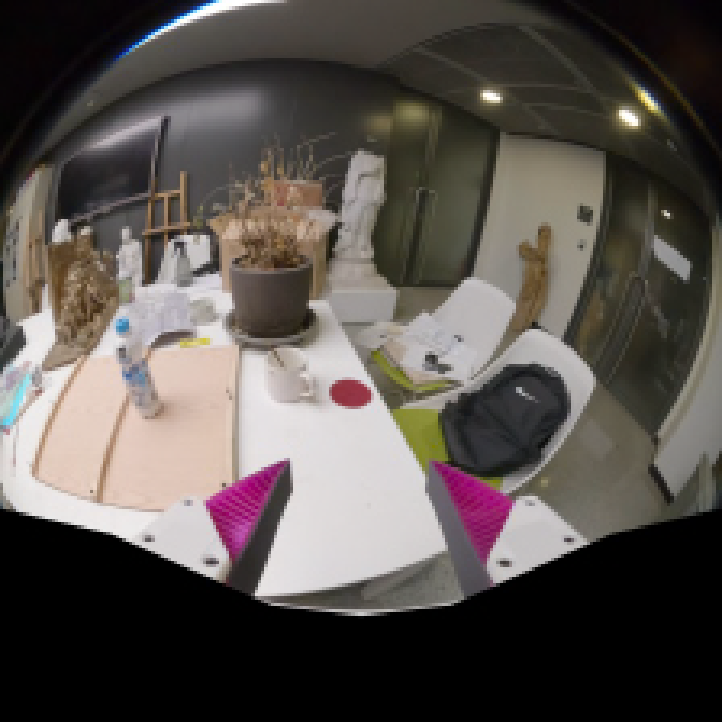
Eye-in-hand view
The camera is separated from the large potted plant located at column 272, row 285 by 24 inches.
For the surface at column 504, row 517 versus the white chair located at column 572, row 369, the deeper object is the white chair located at column 572, row 369.
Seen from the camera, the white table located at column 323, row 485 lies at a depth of 16 inches.
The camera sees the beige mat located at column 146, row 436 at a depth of 16 inches.
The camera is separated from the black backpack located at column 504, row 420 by 31 inches.
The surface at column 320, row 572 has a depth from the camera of 11 inches.
